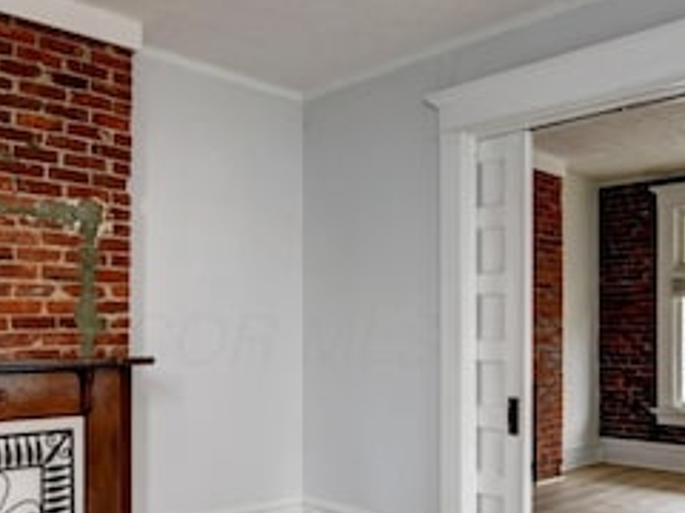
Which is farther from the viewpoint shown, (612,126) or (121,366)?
(612,126)

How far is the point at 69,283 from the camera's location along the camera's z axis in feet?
10.7

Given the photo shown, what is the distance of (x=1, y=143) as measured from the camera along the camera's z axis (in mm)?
3099

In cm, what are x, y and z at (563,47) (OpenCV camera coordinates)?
(100, -95, 370)

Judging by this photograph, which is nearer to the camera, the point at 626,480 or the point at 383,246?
the point at 383,246

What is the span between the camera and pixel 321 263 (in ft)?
15.4

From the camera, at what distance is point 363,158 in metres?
4.53

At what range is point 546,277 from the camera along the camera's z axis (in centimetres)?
694

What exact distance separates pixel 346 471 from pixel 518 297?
150 cm

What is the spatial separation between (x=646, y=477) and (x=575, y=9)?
478 centimetres

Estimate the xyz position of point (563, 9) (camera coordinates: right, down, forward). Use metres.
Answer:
(1.00, -1.12, 3.71)

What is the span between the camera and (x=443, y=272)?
402cm

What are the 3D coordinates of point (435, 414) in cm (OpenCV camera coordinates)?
(49, 88, 402)

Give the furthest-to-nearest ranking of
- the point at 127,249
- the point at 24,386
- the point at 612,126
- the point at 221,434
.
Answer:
1. the point at 612,126
2. the point at 221,434
3. the point at 127,249
4. the point at 24,386

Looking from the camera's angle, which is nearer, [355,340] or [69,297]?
[69,297]

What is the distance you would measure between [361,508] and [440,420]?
32.6 inches

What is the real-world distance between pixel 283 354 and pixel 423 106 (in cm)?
171

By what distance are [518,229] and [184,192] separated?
1839 millimetres

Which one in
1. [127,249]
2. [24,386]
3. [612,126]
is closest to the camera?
[24,386]

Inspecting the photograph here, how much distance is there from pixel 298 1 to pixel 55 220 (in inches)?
60.2

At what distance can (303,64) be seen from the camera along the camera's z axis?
4.39 metres

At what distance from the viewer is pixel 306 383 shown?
15.4 ft

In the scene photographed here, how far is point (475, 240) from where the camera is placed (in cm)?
402
